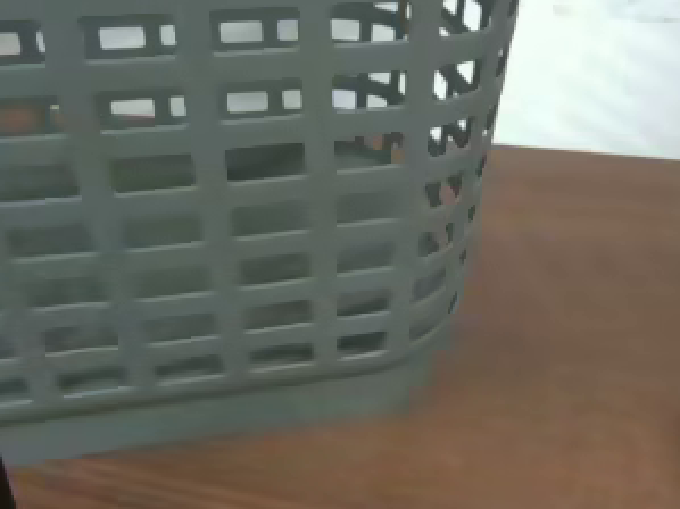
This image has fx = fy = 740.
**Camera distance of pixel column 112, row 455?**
Pixel column 112, row 455 has a depth from the camera of 335mm.

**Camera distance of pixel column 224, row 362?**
Pixel column 224, row 362 has a depth from the camera of 310mm.

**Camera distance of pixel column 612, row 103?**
Pixel column 612, row 103 has a depth from the camera of 577mm.

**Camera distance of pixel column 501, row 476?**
Pixel column 501, row 476 has a depth from the camera of 317mm.

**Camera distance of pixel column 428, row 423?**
Pixel column 428, row 423 has a depth from the camera of 344mm.

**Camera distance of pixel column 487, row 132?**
Pixel column 487, row 132 has a depth from the camera of 273mm.

